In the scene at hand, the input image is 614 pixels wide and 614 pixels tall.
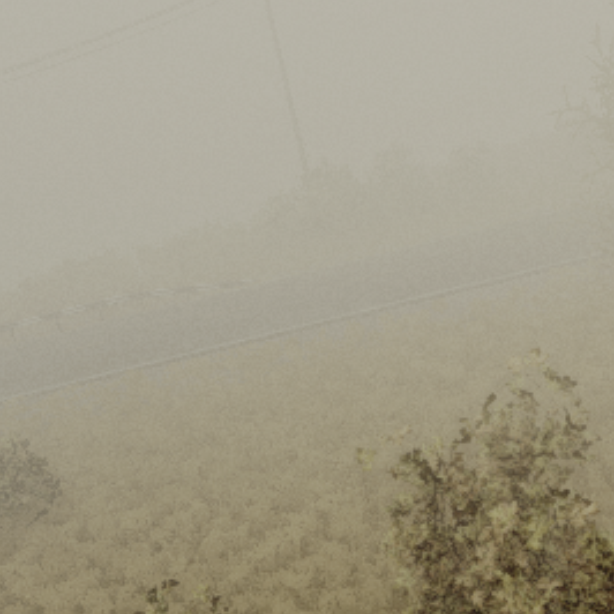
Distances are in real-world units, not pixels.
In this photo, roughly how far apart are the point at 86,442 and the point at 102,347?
28.5 ft

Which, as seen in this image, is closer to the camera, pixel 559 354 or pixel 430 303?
pixel 559 354

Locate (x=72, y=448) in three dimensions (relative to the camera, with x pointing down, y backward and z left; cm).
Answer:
(399, -2032, 642)

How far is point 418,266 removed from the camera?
29.2 metres

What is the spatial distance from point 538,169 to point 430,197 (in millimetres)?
6036

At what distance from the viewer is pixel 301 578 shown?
12359 millimetres

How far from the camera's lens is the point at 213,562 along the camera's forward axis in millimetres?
13381

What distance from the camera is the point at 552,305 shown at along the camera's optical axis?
22444 millimetres

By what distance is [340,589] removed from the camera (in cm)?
1153

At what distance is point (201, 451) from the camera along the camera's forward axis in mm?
18520

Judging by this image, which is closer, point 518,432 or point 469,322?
point 518,432

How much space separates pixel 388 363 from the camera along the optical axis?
2056 cm

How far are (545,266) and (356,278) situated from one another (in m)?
7.44

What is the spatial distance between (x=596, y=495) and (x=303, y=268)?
74.2 feet

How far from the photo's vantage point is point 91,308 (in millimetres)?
33574

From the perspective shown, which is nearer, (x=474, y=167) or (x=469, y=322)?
(x=469, y=322)

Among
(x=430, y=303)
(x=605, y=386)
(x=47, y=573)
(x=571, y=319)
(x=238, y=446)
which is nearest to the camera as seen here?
(x=47, y=573)

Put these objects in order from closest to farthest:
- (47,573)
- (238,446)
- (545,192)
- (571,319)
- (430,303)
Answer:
(47,573)
(238,446)
(571,319)
(430,303)
(545,192)

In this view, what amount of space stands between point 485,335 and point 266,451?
24.6 ft
